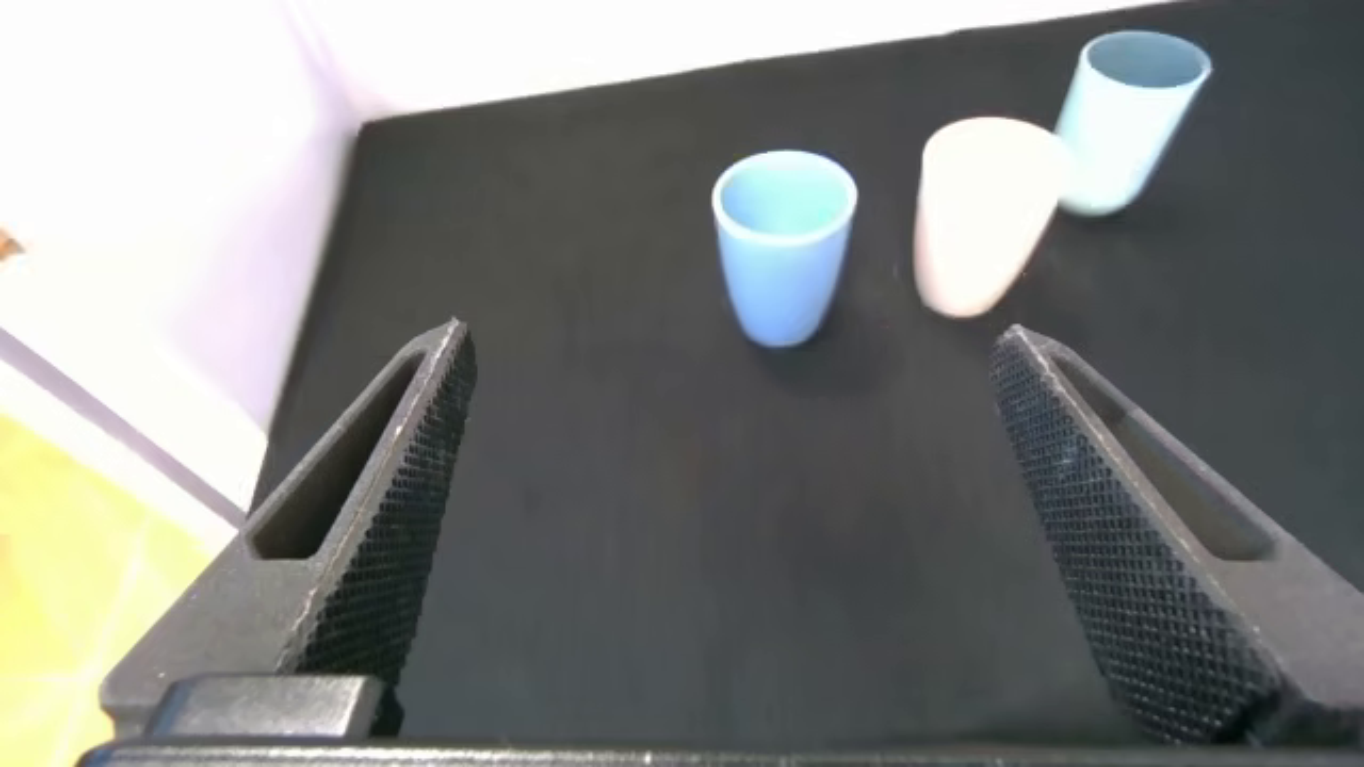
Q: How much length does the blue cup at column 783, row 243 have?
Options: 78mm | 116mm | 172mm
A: 116mm
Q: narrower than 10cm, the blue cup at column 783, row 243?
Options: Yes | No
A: Yes
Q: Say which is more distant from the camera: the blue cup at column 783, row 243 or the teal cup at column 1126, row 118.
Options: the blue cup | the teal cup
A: the teal cup
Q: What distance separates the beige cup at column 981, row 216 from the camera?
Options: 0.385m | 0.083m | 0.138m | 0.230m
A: 0.385m
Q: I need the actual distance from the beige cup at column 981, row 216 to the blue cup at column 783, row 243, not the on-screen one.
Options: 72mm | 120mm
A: 120mm
